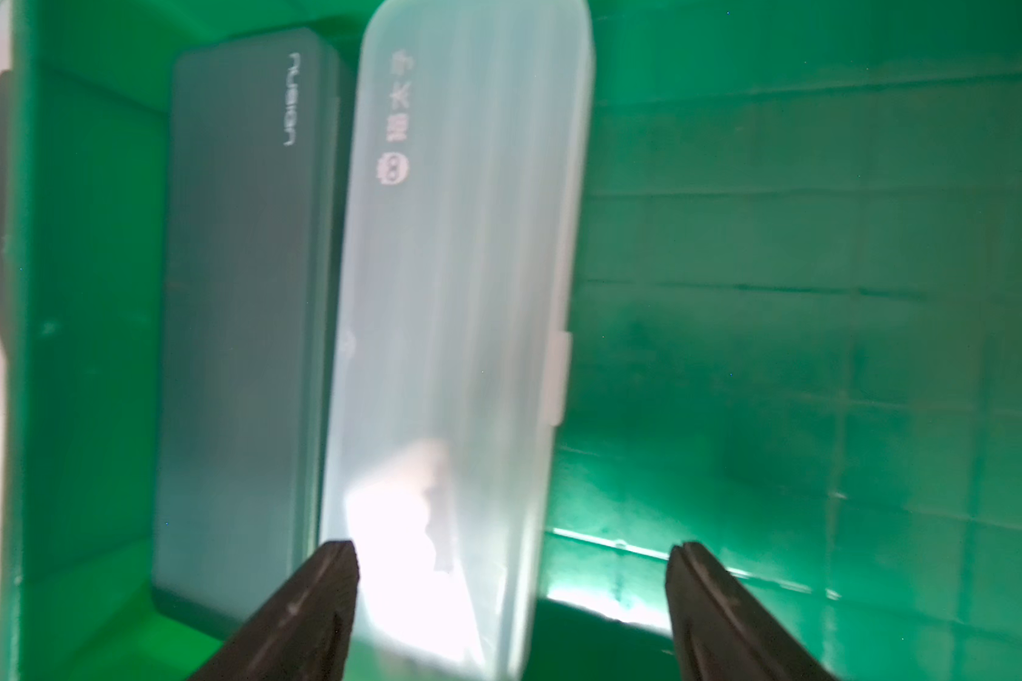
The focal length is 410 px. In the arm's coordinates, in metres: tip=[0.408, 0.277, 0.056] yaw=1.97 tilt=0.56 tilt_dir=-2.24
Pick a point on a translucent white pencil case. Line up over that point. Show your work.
Translucent white pencil case: pixel (455, 287)
Spot straight below the gripper: (564, 502)
Gap right in the picture ≈ -0.030 m
Gap up in the picture ≈ 0.065 m
Picture right, in the arm's axes = (cos(yaw), sin(yaw)) = (cos(1.97), sin(1.97)) = (-0.389, 0.921)
Picture up, in the arm's axes = (-sin(yaw), cos(yaw)) = (-0.921, -0.389)
Move = gap right · picture right + gap up · picture up = -0.030 · (-0.389, 0.921) + 0.065 · (-0.921, -0.389) = (-0.048, -0.053) m
Goal = tip + move = (0.408, 0.277) + (-0.048, -0.053) = (0.360, 0.224) m
Distance to move = √((-0.048)² + (-0.053)²) = 0.072 m
Lined up before moving (within 0.02 m)? 0.072 ≥ 0.02, so no
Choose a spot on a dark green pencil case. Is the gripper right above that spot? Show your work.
Dark green pencil case: pixel (246, 318)
Spot straight below the gripper: (564, 502)
Gap right in the picture ≈ -0.110 m
Gap up in the picture ≈ 0.057 m
Picture right, in the arm's axes = (cos(yaw), sin(yaw)) = (cos(1.97), sin(1.97)) = (-0.389, 0.921)
Picture up, in the arm's axes = (-sin(yaw), cos(yaw)) = (-0.921, -0.389)
Move = gap right · picture right + gap up · picture up = -0.110 · (-0.389, 0.921) + 0.057 · (-0.921, -0.389) = (-0.010, -0.123) m
Goal = tip + move = (0.408, 0.277) + (-0.010, -0.123) = (0.398, 0.154) m
Distance to move = √((-0.010)² + (-0.123)²) = 0.123 m
Lined up (within 0.02 m)? 0.123 ≥ 0.02, so no
